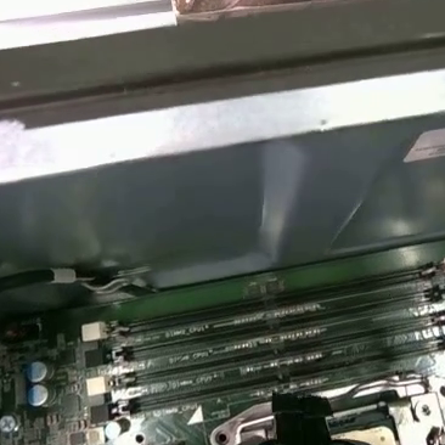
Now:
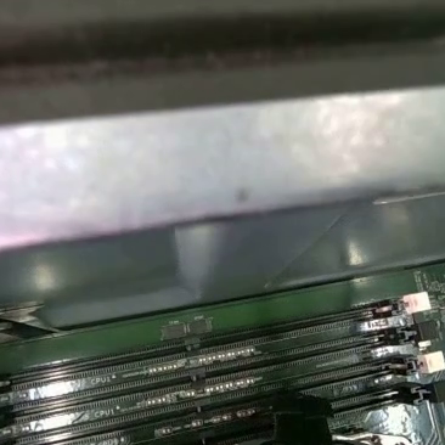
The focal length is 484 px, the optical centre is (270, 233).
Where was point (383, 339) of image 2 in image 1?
[429, 296]
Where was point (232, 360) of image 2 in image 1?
[301, 314]
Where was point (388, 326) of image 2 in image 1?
[433, 285]
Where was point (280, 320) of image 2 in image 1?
[340, 281]
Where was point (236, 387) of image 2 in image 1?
[305, 336]
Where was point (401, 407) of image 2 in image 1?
out of view
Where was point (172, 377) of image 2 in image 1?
[253, 327]
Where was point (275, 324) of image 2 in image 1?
[336, 284]
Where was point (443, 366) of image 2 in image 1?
out of view
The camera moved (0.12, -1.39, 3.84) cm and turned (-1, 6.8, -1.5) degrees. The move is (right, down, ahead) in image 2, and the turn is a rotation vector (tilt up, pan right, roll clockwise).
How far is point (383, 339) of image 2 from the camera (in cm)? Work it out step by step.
Same point in image 1: (429, 296)
Lens distortion: small
Corrected for the turn = (429, 296) rotated by (1, -6.8, 1.5) degrees = (366, 289)
Parallax in y = 289 - 339 = -50 px
Pixels from centre = 289 - 233 = 56 px
Depth = (focal length * move down - pixels from centre * move ahead) / parallax = (484 * (-1.39) - 56 * 3.84) / (-50) = (-672.76 - 215.04) / (-50) = -887.8 / (-50) = 17.8 cm
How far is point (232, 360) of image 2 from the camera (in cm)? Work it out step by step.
Same point in image 1: (301, 314)
Lens distortion: small
Corrected for the turn = (301, 314) rotated by (1, -6.8, 1.5) degrees = (241, 305)
Parallax in y = 305 - 360 = -55 px
Pixels from centre = 305 - 233 = 72 px
Depth = (focal length * move down - pixels from centre * move ahead) / parallax = (484 * (-1.39) - 72 * 3.84) / (-55) = (-672.76 - 276.48) / (-55) = -949.24 / (-55) = 17.3 cm
